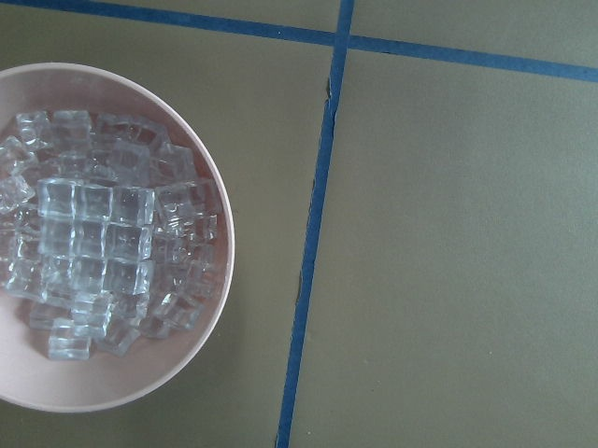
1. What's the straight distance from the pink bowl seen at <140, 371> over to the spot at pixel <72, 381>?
approximately 4.6 cm
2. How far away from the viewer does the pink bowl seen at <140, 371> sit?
approximately 27.9 cm
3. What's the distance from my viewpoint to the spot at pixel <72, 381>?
approximately 28.0 cm
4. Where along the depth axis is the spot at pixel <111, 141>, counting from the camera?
approximately 29.0 cm
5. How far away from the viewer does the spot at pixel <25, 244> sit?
approximately 29.6 cm
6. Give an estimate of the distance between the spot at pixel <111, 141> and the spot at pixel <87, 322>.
approximately 12.4 cm
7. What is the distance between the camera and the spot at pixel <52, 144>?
approximately 28.8 cm
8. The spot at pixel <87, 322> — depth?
approximately 29.4 cm
